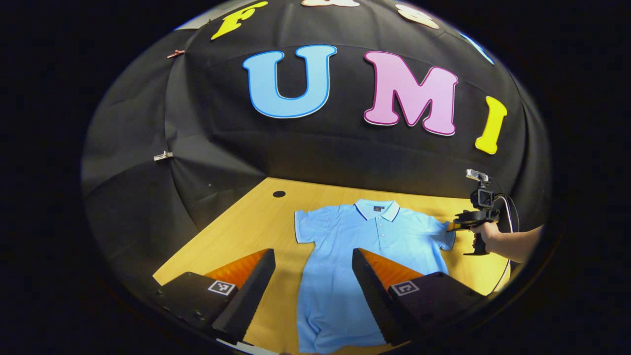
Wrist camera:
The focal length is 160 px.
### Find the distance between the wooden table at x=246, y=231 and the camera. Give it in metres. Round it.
0.43

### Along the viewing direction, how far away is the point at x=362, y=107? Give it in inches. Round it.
17

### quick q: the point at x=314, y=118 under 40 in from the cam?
yes

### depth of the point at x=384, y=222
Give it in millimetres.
454

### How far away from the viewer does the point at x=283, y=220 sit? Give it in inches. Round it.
19

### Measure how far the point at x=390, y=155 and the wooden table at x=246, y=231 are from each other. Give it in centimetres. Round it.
57

